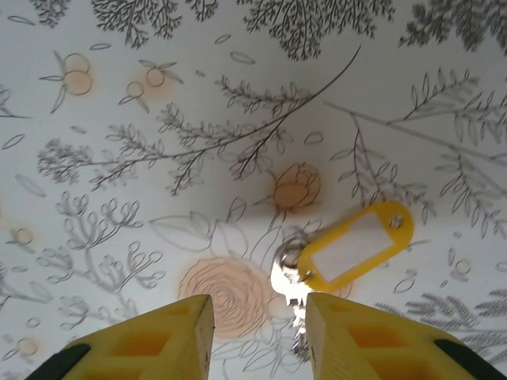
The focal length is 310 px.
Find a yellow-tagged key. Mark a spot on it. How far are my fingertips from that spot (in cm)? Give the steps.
Where the fingertips would meet: at (259, 307), depth ~ 9.3 cm
Yellow-tagged key: at (379, 233), depth ~ 12.2 cm
Forward = object depth - fingertip depth = 12.2 - 9.3 = 2.9 cm
Right of the fingertips ~ 4.7 cm
Down from the fingertips ~ -1.8 cm
Total distance = sqrt(forward**2 + right**2 + down**2) = sqrt(2.9**2 + 4.7**2 + (-1.8)**2) = 5.8 cm
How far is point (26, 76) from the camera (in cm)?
11.8
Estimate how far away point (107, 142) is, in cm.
12.1
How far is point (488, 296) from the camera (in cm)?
12.4
